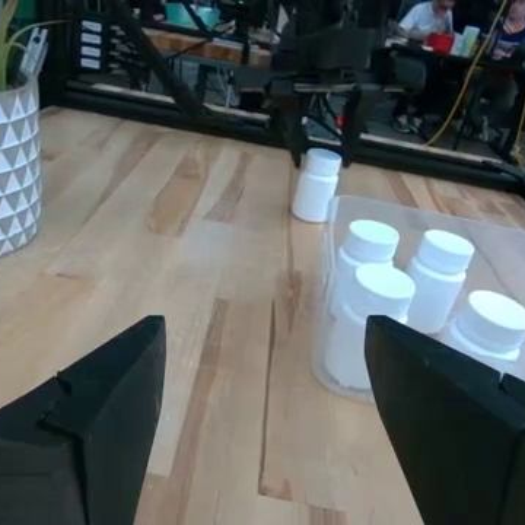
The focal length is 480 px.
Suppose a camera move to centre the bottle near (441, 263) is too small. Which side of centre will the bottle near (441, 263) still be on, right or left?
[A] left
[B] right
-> [B] right
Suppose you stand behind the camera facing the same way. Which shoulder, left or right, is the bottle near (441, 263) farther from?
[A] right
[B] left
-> [B] left
